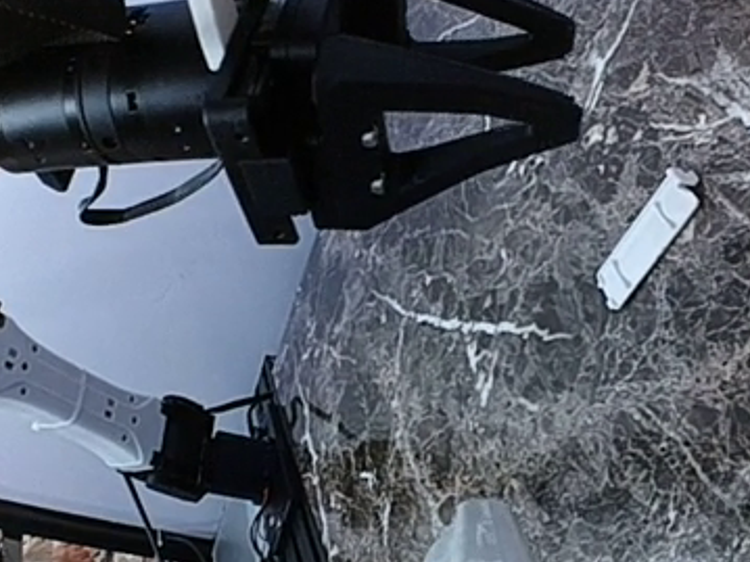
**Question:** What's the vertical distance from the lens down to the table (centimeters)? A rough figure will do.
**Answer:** 17

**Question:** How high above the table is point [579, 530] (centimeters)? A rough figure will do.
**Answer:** 0

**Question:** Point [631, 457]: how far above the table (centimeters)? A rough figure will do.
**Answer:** 0

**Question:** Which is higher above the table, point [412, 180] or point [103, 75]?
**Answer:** point [103, 75]

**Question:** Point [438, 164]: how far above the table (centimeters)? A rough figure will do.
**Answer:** 10

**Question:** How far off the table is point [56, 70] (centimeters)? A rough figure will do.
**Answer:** 22

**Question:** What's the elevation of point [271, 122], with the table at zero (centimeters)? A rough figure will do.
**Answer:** 15

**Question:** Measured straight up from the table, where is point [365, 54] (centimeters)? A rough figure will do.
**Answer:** 13

